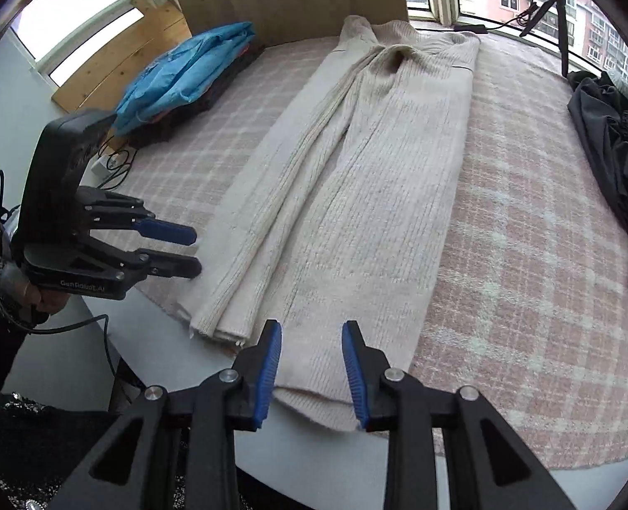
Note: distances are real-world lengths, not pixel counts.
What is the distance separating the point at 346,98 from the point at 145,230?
0.223 metres

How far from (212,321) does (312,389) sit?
0.270 ft

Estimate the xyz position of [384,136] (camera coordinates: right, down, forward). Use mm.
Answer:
(56, -93, 180)

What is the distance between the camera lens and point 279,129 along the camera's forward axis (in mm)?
220

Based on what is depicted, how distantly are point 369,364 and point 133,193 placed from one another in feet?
1.381

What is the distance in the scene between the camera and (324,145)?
0.194 m

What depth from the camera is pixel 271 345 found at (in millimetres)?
97

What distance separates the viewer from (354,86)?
0.222 metres

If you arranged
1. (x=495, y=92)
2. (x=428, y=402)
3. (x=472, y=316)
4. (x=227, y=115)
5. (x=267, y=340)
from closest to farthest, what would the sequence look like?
(x=428, y=402), (x=267, y=340), (x=472, y=316), (x=495, y=92), (x=227, y=115)

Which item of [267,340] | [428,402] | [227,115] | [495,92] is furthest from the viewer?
[227,115]

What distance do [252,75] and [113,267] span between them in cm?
40.5

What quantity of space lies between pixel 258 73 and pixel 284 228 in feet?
1.197

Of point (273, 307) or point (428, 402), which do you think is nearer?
point (428, 402)

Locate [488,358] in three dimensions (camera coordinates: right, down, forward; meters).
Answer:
(0.111, 0.065, 0.124)

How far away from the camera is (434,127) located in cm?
17.1

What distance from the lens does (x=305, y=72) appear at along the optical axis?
30.6 cm

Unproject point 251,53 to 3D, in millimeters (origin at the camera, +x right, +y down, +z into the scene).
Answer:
(-129, -430, 403)

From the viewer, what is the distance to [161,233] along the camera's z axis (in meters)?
0.188

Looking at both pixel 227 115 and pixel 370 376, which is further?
pixel 227 115

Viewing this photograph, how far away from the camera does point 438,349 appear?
13.9cm

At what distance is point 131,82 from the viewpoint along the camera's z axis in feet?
1.261

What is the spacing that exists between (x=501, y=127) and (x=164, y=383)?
0.406 m

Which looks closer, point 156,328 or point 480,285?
point 480,285
